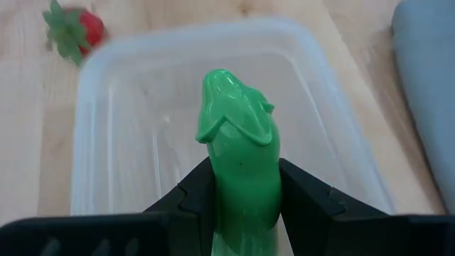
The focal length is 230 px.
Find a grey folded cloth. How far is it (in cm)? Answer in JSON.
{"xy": [426, 107], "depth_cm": 15.5}
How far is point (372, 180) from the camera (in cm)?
14.8
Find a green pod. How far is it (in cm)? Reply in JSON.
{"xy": [237, 135], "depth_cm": 8.5}
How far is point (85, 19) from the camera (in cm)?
16.5
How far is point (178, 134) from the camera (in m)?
0.156
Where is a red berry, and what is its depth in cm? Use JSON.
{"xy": [82, 30], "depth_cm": 16.6}
